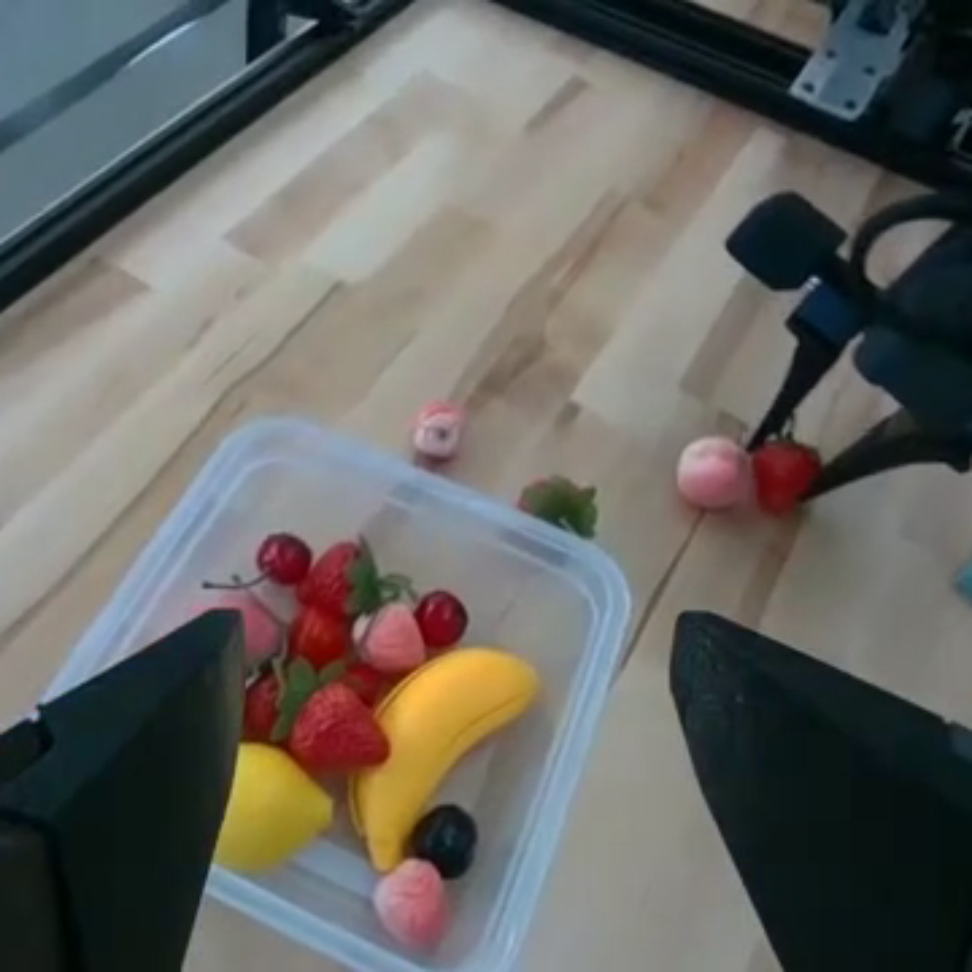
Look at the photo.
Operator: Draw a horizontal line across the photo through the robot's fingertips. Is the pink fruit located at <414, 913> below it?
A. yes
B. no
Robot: A
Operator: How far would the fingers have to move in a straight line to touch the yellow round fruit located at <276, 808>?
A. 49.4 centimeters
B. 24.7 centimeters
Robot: B
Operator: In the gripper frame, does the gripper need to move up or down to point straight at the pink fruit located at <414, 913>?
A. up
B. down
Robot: B
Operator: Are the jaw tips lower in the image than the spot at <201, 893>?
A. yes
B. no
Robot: B
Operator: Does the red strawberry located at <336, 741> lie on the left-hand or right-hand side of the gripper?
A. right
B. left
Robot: B
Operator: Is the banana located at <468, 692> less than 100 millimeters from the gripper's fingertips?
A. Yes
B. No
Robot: B
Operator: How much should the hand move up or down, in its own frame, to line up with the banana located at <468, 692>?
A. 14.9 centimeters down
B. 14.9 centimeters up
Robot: A
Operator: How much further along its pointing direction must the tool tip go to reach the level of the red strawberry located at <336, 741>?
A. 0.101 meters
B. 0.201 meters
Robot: B
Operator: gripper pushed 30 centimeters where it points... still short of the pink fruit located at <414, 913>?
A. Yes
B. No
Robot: B
